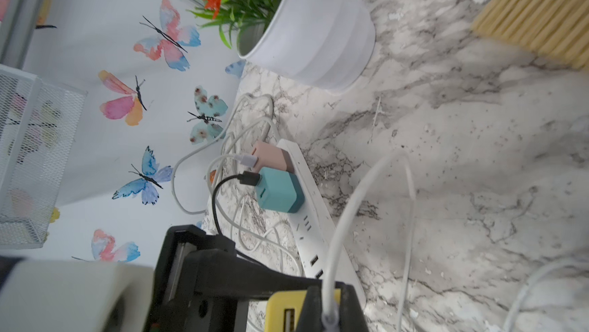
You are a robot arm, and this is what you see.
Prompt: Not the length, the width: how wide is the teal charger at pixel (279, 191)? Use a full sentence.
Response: Side to side, the width of the teal charger at pixel (279, 191) is about 5.2 cm.

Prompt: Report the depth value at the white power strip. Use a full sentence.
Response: The white power strip has a depth from the camera of 23.5 cm.

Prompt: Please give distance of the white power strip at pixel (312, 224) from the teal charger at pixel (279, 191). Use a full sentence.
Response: The vector from the white power strip at pixel (312, 224) to the teal charger at pixel (279, 191) has a length of 4.7 cm.

